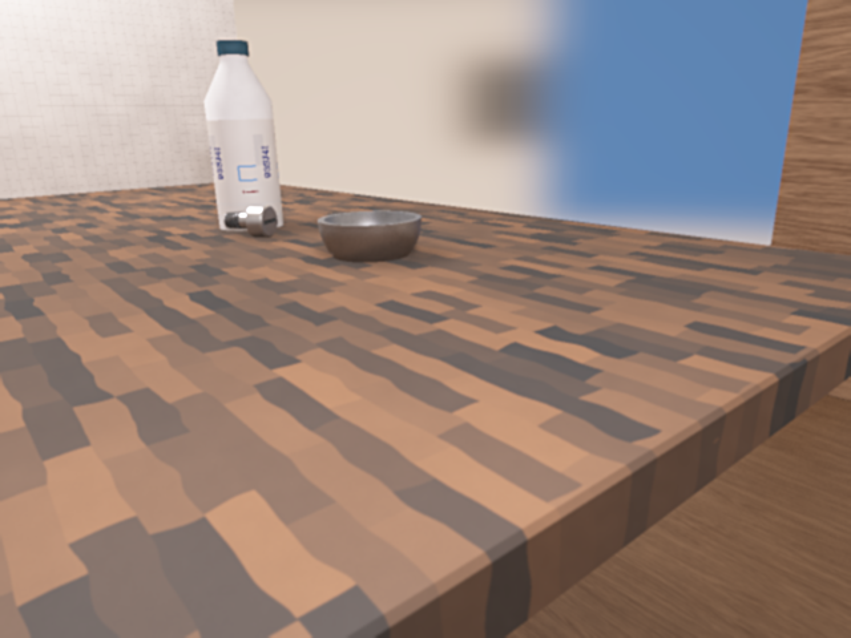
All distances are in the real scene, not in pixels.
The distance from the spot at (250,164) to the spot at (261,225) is 3 inches.
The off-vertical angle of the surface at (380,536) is 90 degrees.
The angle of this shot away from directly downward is 72 degrees.
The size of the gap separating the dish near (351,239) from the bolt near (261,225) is 4 inches.
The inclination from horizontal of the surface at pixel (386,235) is 81 degrees.
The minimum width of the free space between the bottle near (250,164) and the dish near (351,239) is 6 inches.
